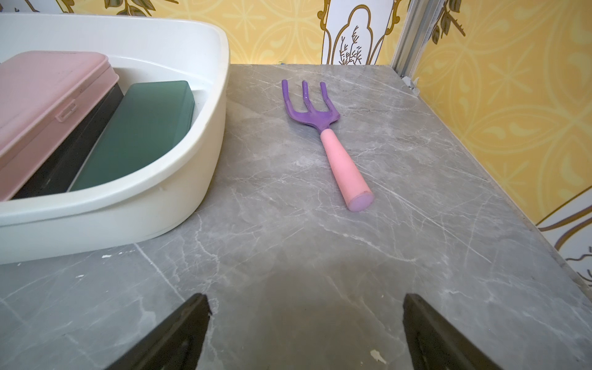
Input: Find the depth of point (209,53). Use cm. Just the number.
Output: 27.9
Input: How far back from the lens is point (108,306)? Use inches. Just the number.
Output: 5.7
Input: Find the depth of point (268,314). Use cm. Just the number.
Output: 14.9
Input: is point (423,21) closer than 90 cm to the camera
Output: Yep
